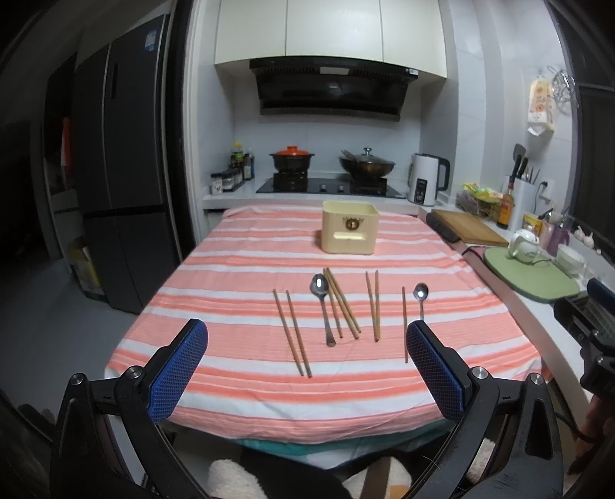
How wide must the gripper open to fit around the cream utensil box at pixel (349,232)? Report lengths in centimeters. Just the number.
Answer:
16.0
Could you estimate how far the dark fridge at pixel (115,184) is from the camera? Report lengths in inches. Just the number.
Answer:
37.7
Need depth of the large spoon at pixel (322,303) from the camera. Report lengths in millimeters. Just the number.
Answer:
493
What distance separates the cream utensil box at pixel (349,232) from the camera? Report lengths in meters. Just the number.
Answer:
0.666
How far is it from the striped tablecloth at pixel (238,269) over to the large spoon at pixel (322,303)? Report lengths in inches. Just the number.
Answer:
9.8
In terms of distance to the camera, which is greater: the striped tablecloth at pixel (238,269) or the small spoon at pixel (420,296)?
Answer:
striped tablecloth
